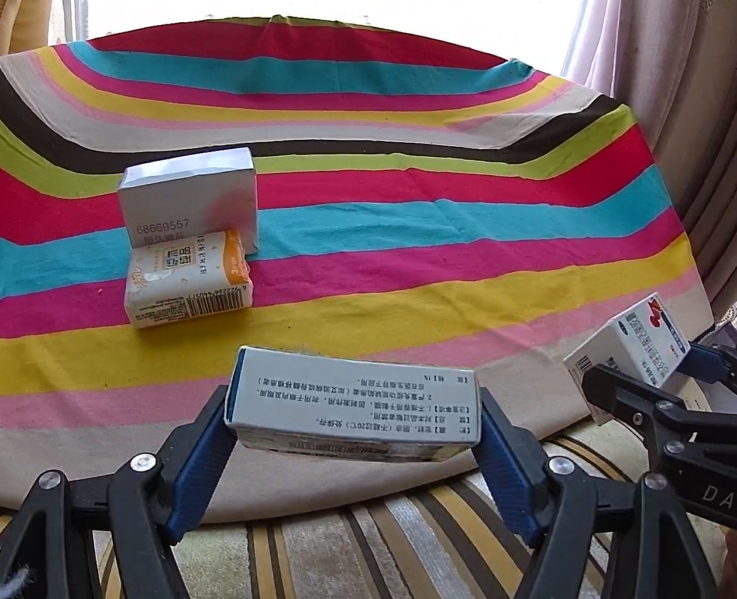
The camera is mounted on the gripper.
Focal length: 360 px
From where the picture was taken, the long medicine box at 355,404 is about ten centimetres away.
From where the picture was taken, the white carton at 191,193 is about nineteen centimetres away.
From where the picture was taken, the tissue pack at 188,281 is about eighteen centimetres away.
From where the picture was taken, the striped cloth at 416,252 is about twenty-seven centimetres away.
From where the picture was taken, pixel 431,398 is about ten centimetres away.
